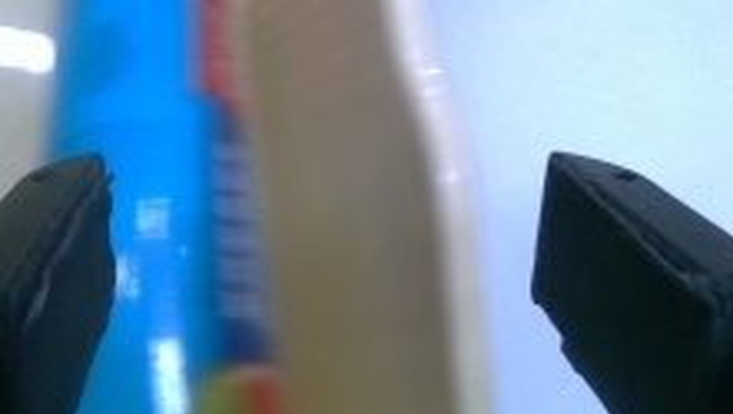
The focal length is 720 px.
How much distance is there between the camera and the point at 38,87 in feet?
0.917

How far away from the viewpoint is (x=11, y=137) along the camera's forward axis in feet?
0.911

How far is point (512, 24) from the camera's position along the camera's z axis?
34.0 centimetres

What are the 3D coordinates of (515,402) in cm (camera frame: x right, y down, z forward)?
(6.6, 8.8, 34.8)

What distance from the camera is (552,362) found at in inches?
13.93

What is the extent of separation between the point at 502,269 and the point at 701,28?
158 millimetres

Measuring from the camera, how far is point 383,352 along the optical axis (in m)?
0.229

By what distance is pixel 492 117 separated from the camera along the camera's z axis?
33.8 cm

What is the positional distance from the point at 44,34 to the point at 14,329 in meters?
0.250

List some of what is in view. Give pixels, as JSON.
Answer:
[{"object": "blurred can", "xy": [154, 173]}]

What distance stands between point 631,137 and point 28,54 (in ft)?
0.915

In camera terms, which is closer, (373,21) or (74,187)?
(74,187)

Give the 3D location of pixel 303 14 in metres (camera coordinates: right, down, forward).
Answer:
(-0.022, -0.067, 0.247)

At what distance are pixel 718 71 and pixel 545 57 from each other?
9.5 centimetres

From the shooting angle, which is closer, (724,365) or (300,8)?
(724,365)

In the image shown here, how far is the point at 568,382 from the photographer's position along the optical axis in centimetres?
35.7

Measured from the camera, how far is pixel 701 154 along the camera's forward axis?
378 mm

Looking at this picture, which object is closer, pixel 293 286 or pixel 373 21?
pixel 373 21
